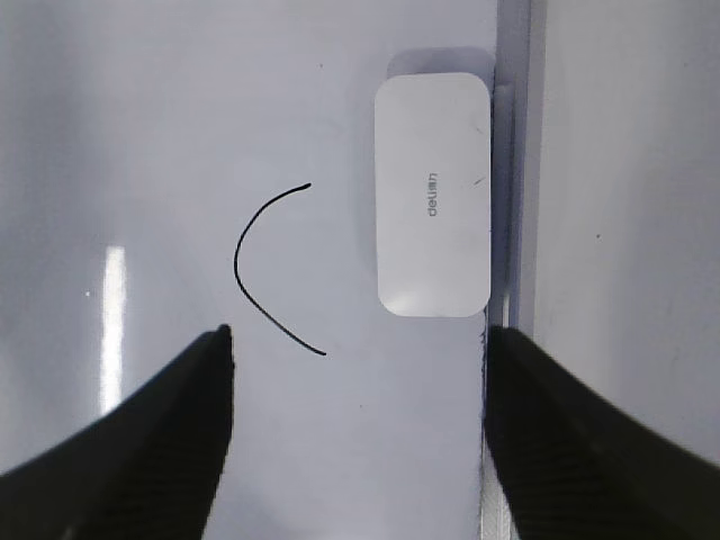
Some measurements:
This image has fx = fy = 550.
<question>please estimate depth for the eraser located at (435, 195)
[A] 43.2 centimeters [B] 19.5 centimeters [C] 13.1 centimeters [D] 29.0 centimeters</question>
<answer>D</answer>
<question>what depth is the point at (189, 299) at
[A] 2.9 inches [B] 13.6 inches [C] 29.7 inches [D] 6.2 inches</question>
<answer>B</answer>
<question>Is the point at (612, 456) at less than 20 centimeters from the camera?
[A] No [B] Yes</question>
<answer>B</answer>
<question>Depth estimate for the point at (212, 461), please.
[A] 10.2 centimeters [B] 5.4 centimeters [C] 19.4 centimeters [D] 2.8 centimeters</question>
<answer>A</answer>
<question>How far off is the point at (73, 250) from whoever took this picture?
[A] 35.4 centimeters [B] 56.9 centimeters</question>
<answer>A</answer>
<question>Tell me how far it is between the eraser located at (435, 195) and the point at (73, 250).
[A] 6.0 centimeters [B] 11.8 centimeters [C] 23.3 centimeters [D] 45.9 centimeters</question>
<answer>C</answer>
